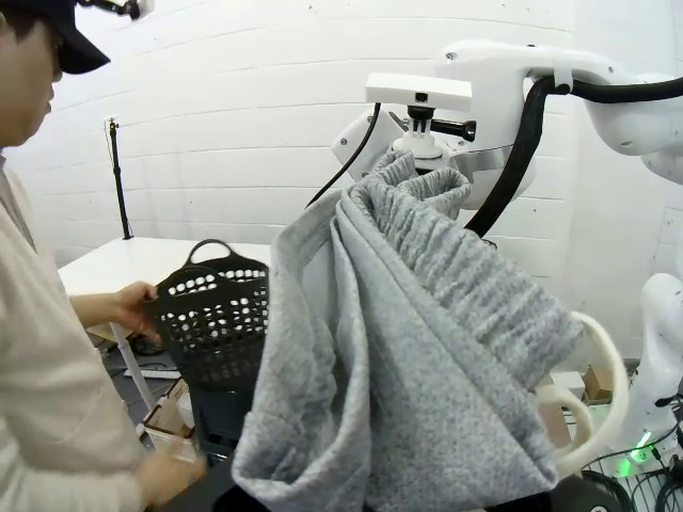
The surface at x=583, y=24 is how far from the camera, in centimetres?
around 118.2 centimetres
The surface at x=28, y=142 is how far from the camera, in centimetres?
around 193.0 centimetres
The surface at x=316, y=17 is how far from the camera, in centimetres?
around 142.7 centimetres
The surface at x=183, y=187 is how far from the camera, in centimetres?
around 183.1 centimetres
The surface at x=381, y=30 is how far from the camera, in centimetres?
around 140.6 centimetres
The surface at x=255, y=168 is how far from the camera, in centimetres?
around 171.4 centimetres
